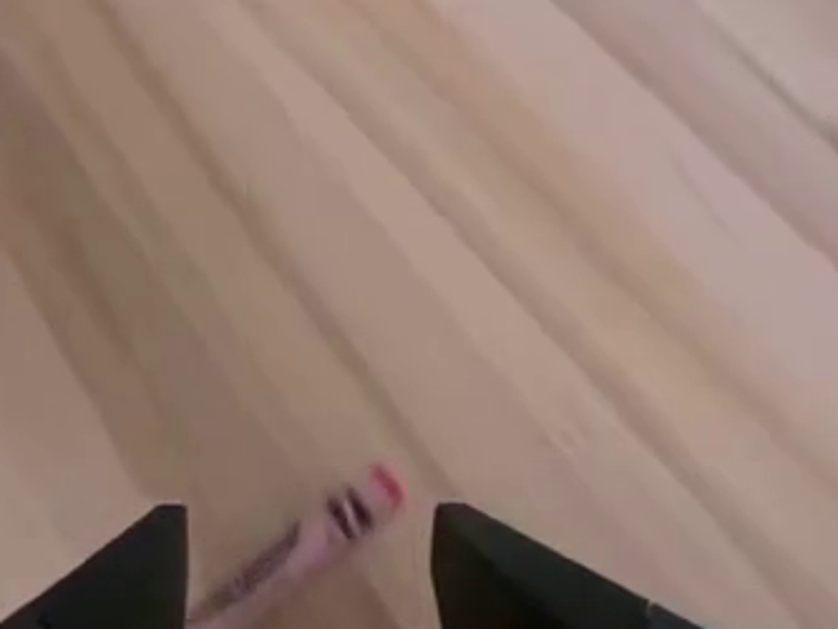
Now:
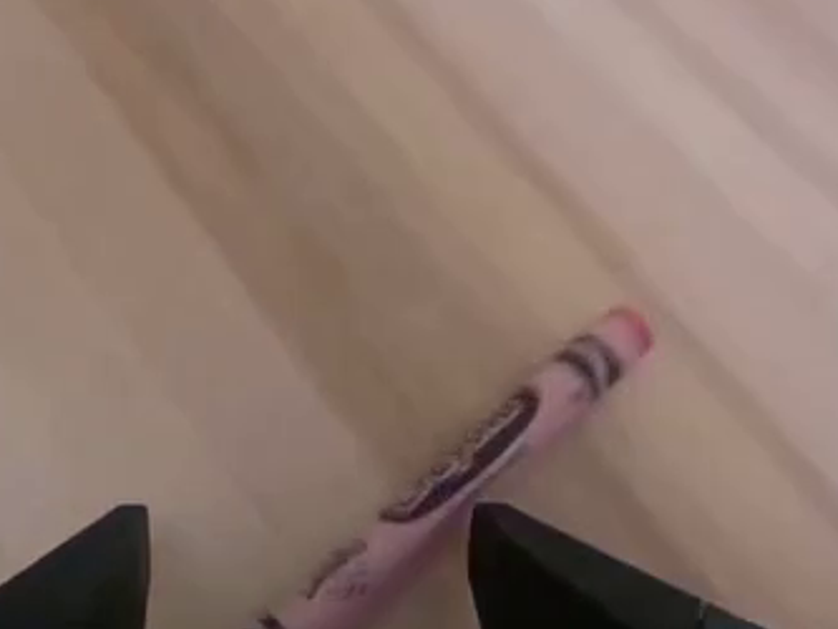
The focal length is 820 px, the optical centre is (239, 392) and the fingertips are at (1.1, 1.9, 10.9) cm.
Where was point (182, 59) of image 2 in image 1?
[78, 249]
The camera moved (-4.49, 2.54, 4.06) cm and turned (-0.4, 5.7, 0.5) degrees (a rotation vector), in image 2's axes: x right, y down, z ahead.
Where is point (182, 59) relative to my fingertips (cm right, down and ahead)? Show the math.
Match in image 1: (78, 249)
Lens distortion: small
Without the rotation = (78, 249) rotated by (0.4, -5.7, -0.5) degrees = (-10, 241)
Disparity in x = -10 - 182 = -192 px
Pixels from centre = -10 - 239 = -249 px
Depth = (focal length · move right - pixels from centre · move ahead) / disparity = (820 · (-4.49) - (-249) · 4.06) / (-192) = (-3681.8 - (-1010.94)) / (-192) = -2670.86 / (-192) = 13.9 cm
Right of the camera = (x - centre x) · depth / focal length = (182 - 239) · 13.9 / 820 = -1.0 cm
Down from the camera = (y - centre y) · depth / focal length = (59 - 392) · 13.9 / 820 = -5.6 cm
Offset = (right, down, depth) - fingertips = (-1.0, -5.6, 13.9) - (1.1, 1.9, 10.9) = (-2.1, -7.5, 3.0) cm
If I closed now, would that point be between the fingertips? no
